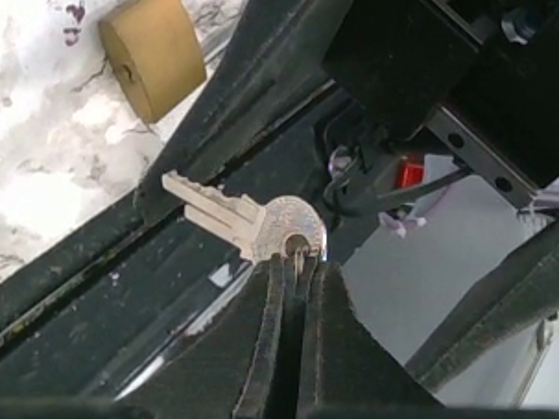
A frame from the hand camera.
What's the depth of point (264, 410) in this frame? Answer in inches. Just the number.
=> 2.9
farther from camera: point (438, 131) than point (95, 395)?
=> No.
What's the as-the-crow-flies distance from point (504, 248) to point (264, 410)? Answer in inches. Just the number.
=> 31.9
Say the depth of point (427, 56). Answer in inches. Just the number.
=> 7.8
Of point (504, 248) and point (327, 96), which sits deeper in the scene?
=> point (504, 248)
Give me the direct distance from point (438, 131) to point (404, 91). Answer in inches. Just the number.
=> 0.8
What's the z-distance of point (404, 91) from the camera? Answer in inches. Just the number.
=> 8.3
